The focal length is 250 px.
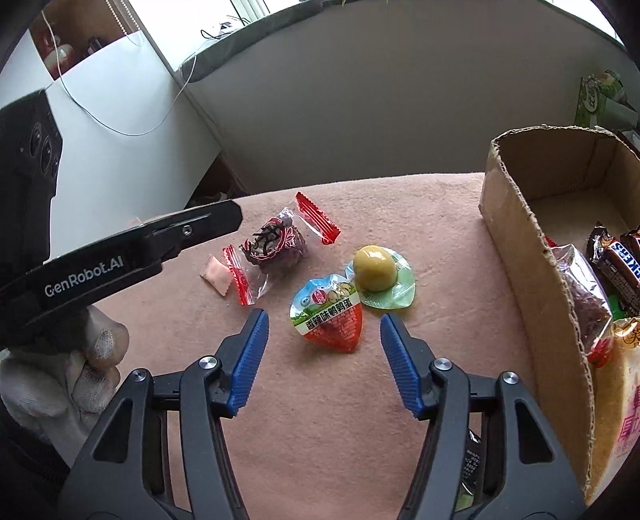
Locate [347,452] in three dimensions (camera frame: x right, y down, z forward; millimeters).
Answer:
(15, 111, 103)

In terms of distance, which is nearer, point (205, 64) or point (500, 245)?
point (500, 245)

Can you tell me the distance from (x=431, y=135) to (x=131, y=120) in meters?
0.764

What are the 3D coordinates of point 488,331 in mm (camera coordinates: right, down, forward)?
(96, 45, 113)

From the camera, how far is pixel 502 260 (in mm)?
129

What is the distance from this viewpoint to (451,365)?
0.238 ft

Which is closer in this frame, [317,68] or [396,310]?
[396,310]

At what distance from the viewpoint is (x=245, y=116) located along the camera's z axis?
0.599 meters

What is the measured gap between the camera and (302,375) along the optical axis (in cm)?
13.8

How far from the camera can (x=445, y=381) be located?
0.217 ft

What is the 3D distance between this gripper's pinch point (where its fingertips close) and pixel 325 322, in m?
0.008

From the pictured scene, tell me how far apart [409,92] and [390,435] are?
2.055 feet

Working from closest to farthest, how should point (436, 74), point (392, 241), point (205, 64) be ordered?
point (392, 241) < point (436, 74) < point (205, 64)

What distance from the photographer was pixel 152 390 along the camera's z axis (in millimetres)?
60

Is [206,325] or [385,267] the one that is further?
[206,325]

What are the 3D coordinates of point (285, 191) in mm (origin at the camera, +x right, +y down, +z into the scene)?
(-35, -61, 239)

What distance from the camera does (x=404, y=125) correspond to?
0.552m

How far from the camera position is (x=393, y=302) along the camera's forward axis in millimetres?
141

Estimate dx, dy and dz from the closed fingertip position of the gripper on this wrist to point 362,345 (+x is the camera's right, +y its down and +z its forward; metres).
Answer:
(0.023, 0.018, 0.008)

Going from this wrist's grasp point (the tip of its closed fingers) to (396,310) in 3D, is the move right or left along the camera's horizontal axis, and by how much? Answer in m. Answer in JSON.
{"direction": "right", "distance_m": 0.044}

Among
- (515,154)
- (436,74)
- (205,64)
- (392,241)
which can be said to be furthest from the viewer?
(205,64)

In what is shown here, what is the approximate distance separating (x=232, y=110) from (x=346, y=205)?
595 mm

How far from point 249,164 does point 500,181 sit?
2.569 ft

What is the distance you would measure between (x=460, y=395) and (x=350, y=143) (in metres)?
0.675

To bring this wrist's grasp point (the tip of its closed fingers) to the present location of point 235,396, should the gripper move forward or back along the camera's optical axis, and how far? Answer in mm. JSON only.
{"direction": "back", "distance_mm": 62}

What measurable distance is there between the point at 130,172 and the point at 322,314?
0.571m

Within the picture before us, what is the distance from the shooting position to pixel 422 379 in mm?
69
